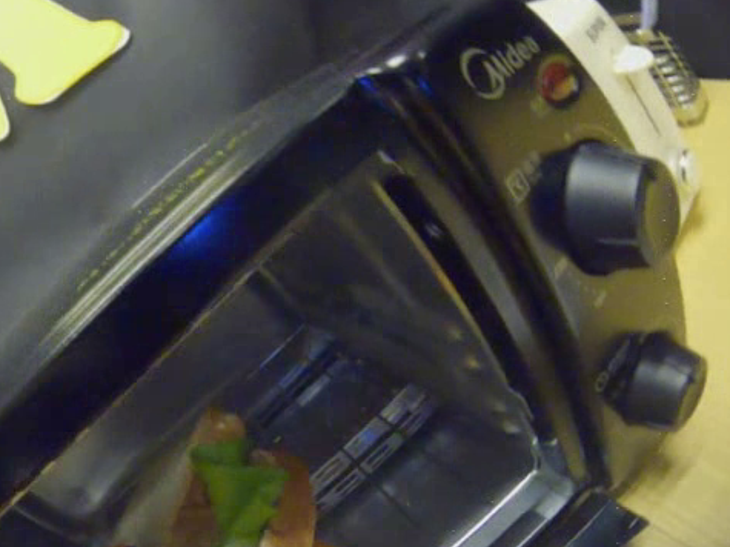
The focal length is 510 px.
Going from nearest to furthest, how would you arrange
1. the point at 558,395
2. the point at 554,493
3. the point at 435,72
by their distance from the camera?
the point at 435,72 → the point at 558,395 → the point at 554,493

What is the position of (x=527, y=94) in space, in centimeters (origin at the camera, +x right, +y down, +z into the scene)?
(3.8, -4.4, 9.6)

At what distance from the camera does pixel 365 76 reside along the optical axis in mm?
86

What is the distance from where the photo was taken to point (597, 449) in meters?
0.145

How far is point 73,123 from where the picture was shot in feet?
1.390

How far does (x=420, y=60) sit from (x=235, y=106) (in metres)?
0.463

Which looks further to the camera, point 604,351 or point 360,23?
point 360,23

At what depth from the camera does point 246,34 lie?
49.5 cm

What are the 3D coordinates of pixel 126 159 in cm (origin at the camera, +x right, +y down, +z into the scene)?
(-22.8, -14.0, 45.0)

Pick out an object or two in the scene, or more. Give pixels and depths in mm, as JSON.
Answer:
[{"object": "oven", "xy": [523, 301], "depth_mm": 116}]

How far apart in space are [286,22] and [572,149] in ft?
1.717

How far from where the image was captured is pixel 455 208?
0.102 meters

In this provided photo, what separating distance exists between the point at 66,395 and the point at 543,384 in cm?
11.8

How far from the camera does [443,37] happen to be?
0.085 metres

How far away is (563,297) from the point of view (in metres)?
0.113

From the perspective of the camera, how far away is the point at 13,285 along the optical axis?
1.313ft

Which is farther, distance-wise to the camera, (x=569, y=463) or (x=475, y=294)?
(x=569, y=463)

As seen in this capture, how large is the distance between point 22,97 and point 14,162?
0.279 ft
